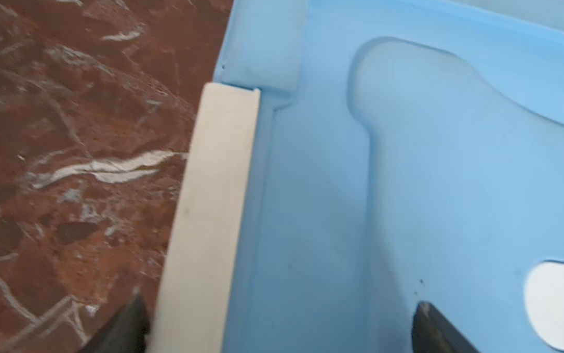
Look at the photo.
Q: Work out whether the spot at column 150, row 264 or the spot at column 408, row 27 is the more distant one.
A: The spot at column 150, row 264.
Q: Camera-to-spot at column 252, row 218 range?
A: Approximately 102 millimetres.
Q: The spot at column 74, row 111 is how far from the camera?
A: Approximately 273 millimetres.
